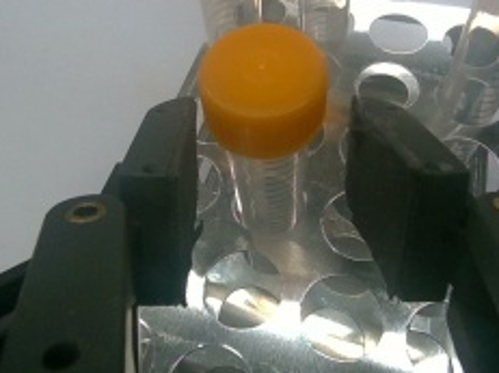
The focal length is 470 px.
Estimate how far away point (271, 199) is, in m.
0.092
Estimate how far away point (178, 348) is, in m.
0.105
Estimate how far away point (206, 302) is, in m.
0.110
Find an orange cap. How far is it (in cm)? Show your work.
Pixel: (264, 74)
Endpoints: (263, 24), (263, 158)
Size in pixels = 158 - 24 = 134 px
Real size ≈ 2.0 cm
Depth = focal length * real size / size in pixels = 470 * 2.0 / 134 = 7.0 cm
